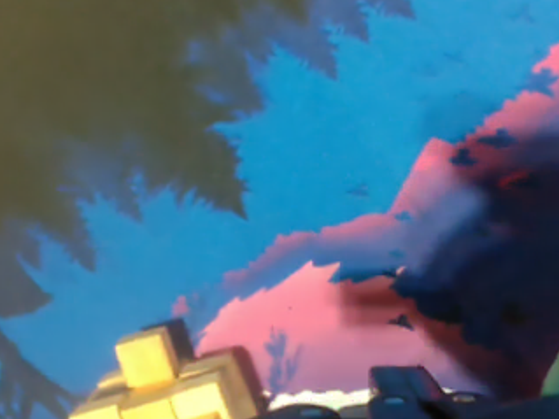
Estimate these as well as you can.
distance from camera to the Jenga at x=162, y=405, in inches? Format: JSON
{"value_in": 14.7}
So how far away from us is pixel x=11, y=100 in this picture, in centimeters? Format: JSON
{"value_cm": 42.5}
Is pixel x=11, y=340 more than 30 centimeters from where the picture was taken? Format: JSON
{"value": true}
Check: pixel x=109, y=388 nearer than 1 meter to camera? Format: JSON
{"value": true}
